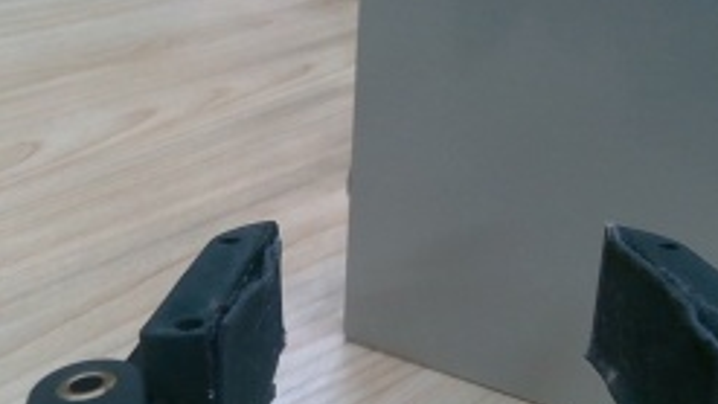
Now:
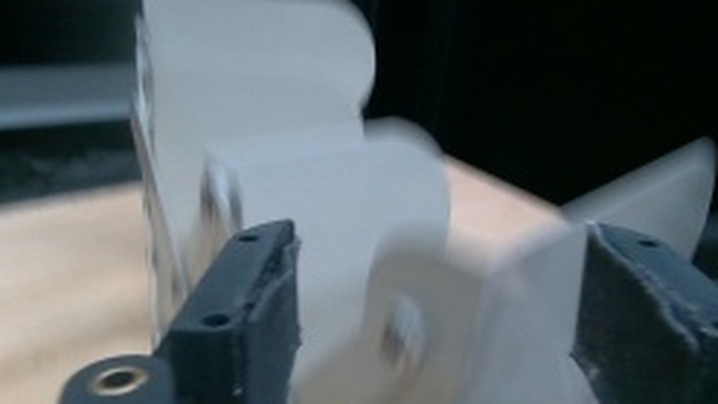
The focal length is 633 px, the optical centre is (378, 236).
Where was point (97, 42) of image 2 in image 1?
out of view
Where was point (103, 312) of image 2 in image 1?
[219, 12]
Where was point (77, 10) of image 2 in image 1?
out of view
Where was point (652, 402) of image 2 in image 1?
on the gripper
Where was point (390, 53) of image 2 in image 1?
out of view
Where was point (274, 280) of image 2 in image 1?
on the gripper
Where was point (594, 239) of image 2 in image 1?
on the gripper
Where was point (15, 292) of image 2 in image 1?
out of view
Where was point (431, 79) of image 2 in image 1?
out of view
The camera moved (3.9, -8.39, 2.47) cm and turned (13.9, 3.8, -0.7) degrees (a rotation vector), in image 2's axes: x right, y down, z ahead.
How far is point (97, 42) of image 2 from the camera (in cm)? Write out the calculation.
In image 1: out of view, so can't triangulate
Depth by eye ≈ 176.9 cm
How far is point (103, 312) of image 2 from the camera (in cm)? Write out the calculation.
In image 1: (219, 12)
Lens distortion: small
Without the rotation = (219, 12) rotated by (-13.9, -3.8, 0.7) degrees = (185, 170)
Shift in y = 170 − 312 = -142 px
Pixels from centre = 170 − 236 = -66 px
Depth = (focal length × move down − pixels from centre × move ahead) / shift = (633 × (-8.39) − (-66) × 2.47) / (-142) = (-5310.87 − (-163.02)) / (-142) = -5147.85 / (-142) = 36.3 cm
